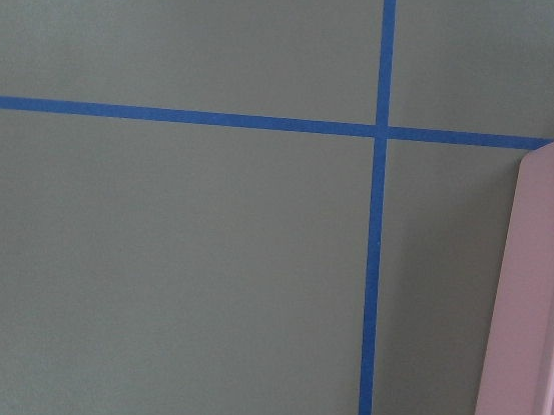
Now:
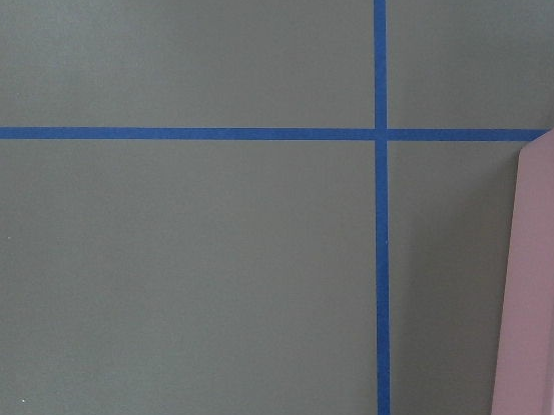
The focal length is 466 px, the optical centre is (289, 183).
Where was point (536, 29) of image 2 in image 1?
[547, 35]
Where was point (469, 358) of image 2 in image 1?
[454, 366]
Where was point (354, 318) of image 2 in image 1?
[340, 319]
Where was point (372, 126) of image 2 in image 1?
[372, 122]
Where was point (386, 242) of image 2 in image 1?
[378, 243]
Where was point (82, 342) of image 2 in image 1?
[55, 327]
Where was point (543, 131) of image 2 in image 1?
[548, 140]
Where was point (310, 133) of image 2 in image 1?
[308, 125]
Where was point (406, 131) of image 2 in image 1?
[407, 130]
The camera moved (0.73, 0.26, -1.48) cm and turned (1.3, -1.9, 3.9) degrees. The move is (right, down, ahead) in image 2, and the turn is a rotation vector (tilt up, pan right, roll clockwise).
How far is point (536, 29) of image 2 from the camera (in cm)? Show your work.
Match in image 1: (547, 35)
Lens distortion: small
Without the rotation = (547, 35) rotated by (-1.3, 1.9, -3.9) degrees = (555, 26)
Disparity in x = 555 - 536 = 19 px
Pixels from centre = 555 - 289 = 266 px
Depth = (focal length * move right - pixels from centre * move ahead) / disparity = (466 * 0.73 - 266 * (-1.48)) / 19 = (340.18 - (-393.68)) / 19 = 733.86 / 19 = 38.6 cm
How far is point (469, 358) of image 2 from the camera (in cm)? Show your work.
Match in image 1: (454, 366)
Lens distortion: small
Without the rotation = (454, 366) rotated by (-1.3, 1.9, -3.9) degrees = (486, 368)
Disparity in x = 486 - 469 = 17 px
Pixels from centre = 486 - 289 = 197 px
Depth = (focal length * move right - pixels from centre * move ahead) / disparity = (466 * 0.73 - 197 * (-1.48)) / 17 = (340.18 - (-291.56)) / 17 = 631.74 / 17 = 37.2 cm
